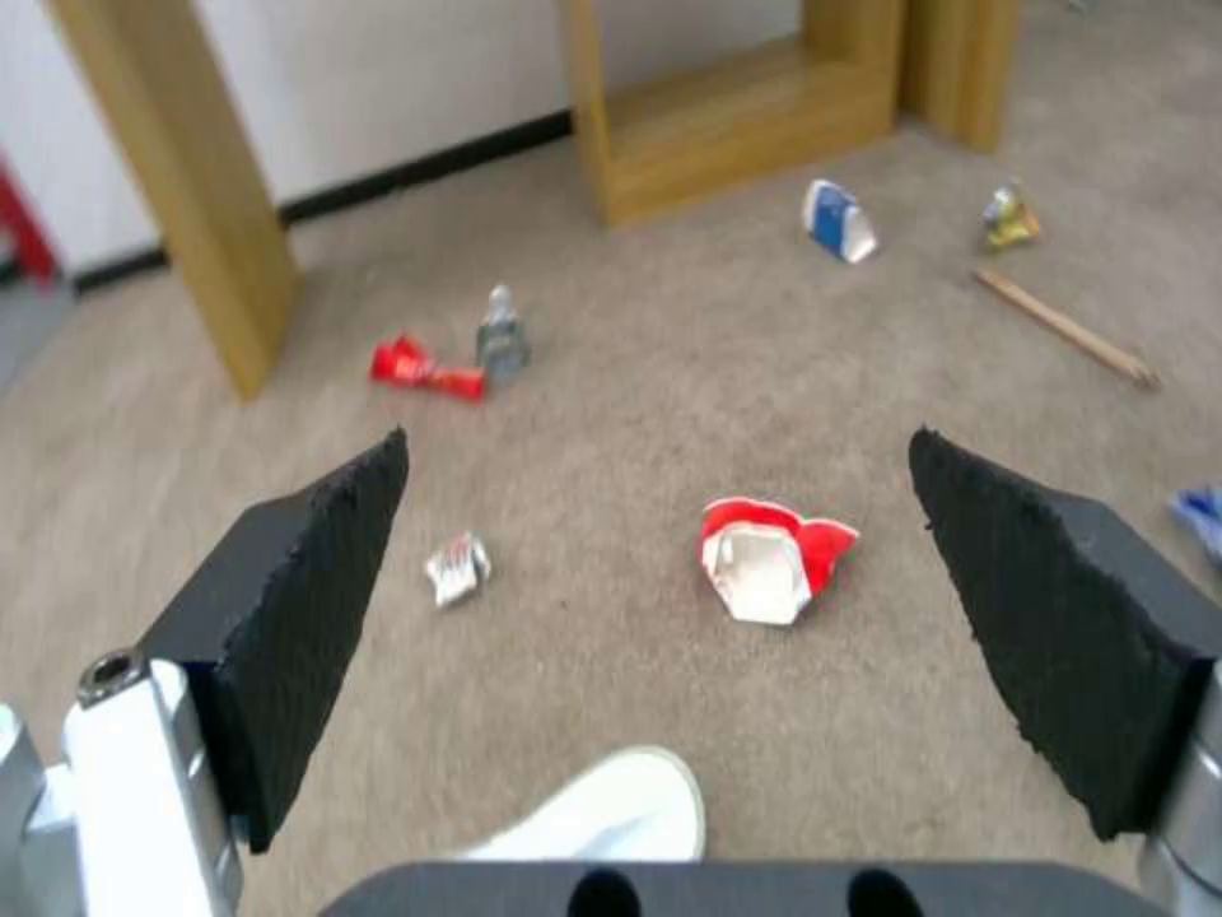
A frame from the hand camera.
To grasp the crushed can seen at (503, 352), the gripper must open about 7.0 cm.
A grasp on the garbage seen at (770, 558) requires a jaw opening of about 11.6 cm.
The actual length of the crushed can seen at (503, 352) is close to 12.0 cm.
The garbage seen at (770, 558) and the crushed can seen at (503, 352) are 48.6 cm apart.
